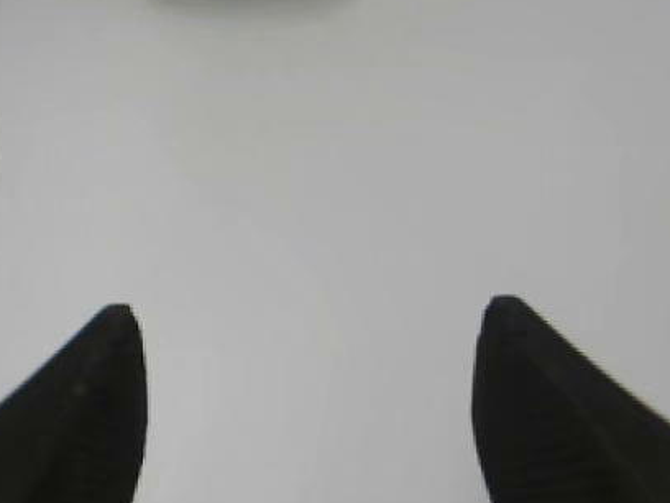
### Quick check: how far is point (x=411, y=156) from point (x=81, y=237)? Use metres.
0.177 m

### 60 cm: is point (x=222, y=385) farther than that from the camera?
no

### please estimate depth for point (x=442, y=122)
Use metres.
0.440 m

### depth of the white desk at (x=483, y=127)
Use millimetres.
437 mm

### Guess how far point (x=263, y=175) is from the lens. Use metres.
0.428 m

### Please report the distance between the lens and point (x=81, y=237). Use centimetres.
41.3 cm

